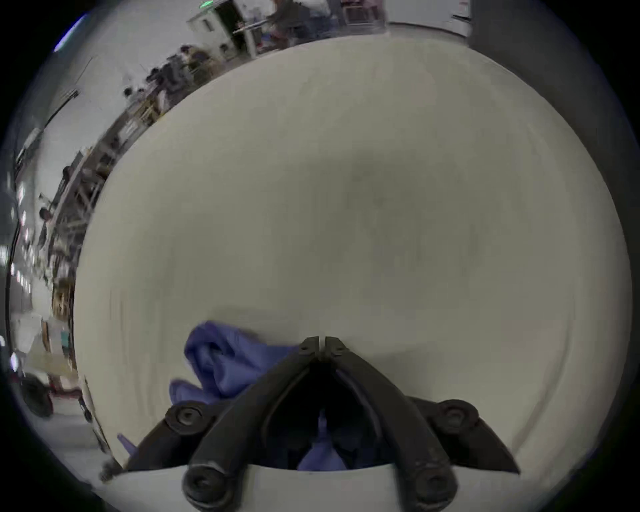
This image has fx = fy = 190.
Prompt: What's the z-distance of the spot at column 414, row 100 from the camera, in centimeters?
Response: The camera is 14.8 centimeters from the spot at column 414, row 100.

